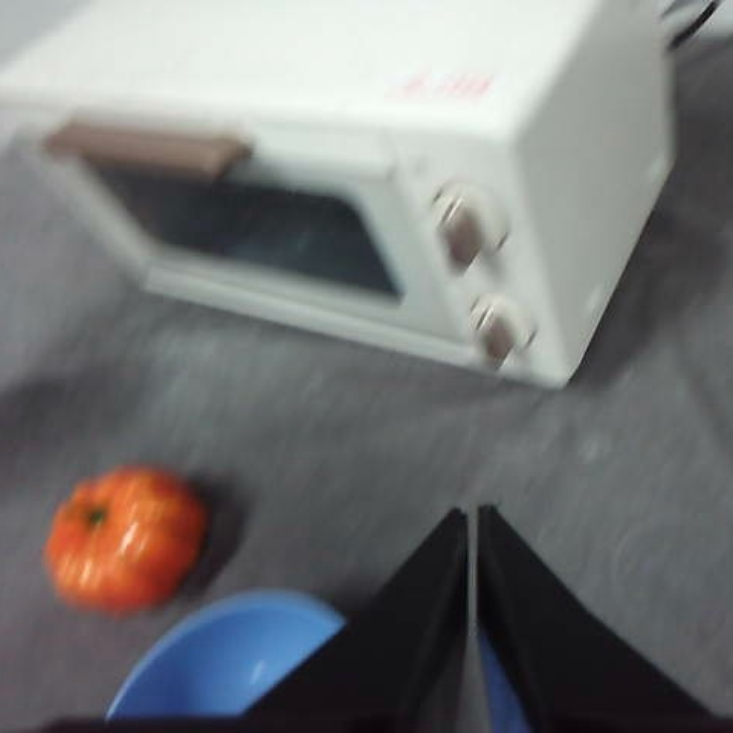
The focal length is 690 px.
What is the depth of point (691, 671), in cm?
32.1
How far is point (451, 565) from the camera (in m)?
0.098
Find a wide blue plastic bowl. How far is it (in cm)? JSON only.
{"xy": [214, 665], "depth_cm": 34.8}
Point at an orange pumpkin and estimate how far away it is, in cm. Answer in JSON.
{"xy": [129, 530], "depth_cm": 37.6}
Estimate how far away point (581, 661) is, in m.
0.074
